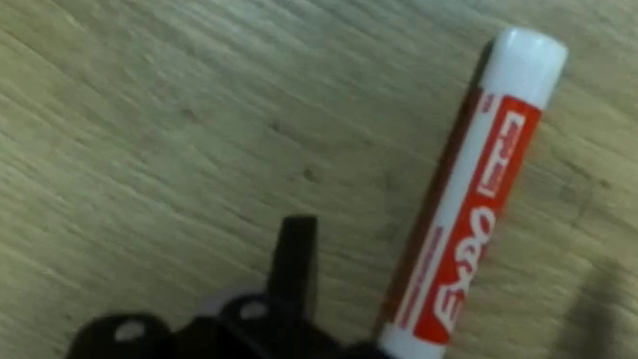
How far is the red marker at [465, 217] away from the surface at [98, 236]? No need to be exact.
0.09 m
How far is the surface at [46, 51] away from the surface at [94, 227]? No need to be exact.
0.05 m
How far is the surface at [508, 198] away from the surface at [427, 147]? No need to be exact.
0.03 m
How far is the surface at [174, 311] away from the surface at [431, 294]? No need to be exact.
0.07 m
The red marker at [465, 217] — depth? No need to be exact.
0.17 m
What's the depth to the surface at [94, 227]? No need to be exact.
0.18 m
